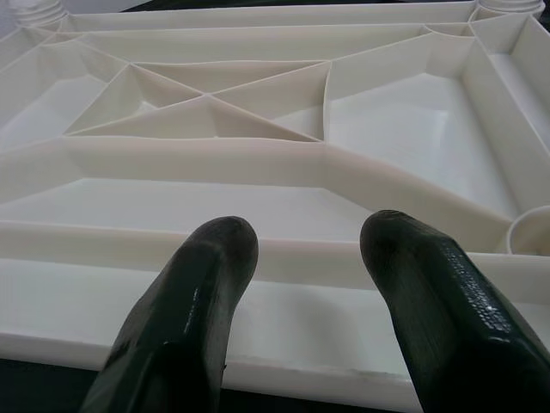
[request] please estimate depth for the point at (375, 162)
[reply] It's roughly 15.1 cm from the lens.
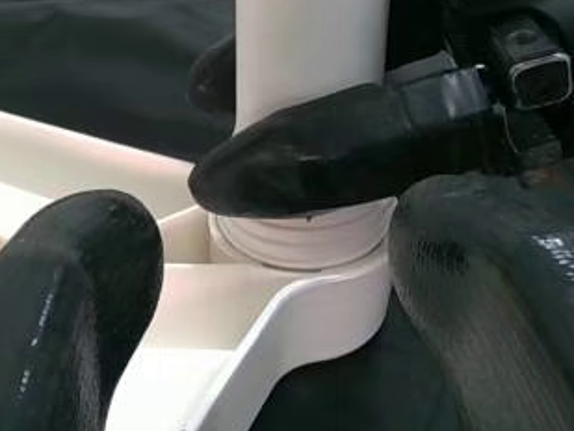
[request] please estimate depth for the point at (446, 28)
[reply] It's roughly 18.5 cm from the lens.
